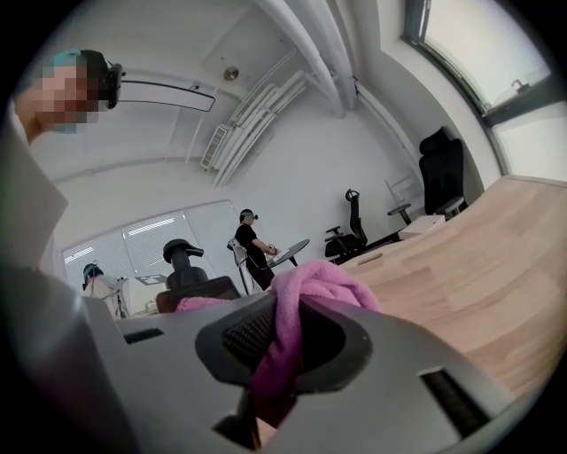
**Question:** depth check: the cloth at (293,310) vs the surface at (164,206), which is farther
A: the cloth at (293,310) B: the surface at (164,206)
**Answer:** B

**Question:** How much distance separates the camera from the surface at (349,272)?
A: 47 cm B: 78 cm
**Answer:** A

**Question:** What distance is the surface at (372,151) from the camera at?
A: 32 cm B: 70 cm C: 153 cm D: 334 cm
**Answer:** C

